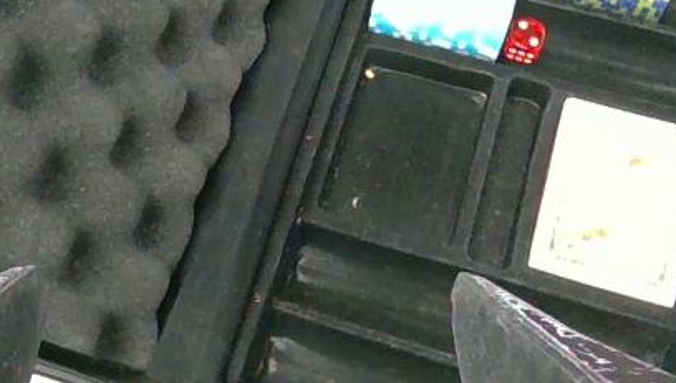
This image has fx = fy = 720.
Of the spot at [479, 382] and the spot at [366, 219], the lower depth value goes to the spot at [479, 382].
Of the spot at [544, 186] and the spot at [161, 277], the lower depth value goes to the spot at [161, 277].
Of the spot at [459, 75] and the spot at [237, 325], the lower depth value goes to the spot at [237, 325].
